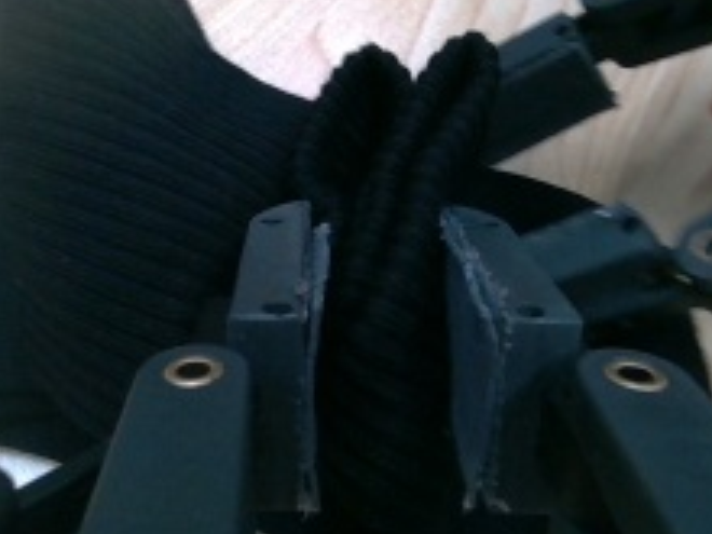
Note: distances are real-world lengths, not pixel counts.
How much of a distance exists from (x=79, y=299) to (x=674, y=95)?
0.490 ft

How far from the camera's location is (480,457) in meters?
0.079

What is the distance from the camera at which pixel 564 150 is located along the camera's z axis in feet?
0.544

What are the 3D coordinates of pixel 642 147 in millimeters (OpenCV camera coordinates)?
(67, -28, 168)

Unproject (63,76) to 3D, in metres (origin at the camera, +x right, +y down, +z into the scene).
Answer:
(-0.049, -0.032, 0.113)

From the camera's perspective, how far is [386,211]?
0.326ft

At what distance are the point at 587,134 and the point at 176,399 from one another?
13.3 cm

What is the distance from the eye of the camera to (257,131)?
0.120 m

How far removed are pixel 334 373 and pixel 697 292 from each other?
55 millimetres

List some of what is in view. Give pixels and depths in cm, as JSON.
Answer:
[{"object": "black ribbed sock", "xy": [108, 176], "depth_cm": 10.5}]

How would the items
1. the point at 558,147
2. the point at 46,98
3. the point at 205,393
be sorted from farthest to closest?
the point at 558,147, the point at 46,98, the point at 205,393

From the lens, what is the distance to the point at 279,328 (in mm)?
75

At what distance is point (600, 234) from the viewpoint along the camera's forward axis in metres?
0.092

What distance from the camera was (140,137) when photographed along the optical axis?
0.109m

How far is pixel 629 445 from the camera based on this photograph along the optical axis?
0.203 feet

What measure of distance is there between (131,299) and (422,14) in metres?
0.121

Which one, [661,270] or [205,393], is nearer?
[205,393]

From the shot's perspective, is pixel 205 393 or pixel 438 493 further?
pixel 438 493
